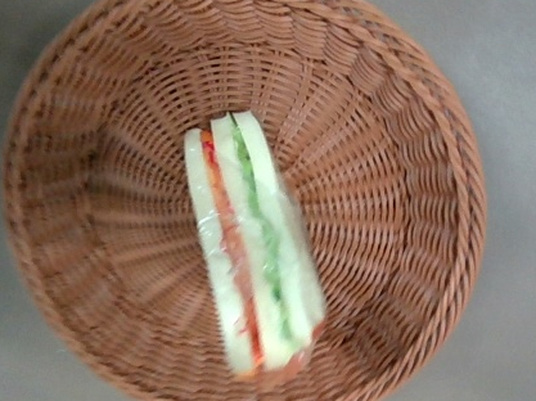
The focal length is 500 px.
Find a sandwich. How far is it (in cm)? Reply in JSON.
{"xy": [252, 248], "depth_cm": 26.1}
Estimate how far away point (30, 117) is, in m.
0.286
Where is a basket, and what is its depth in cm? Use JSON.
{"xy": [113, 216], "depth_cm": 34.5}
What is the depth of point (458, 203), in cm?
27.8
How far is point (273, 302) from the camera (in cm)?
25.2
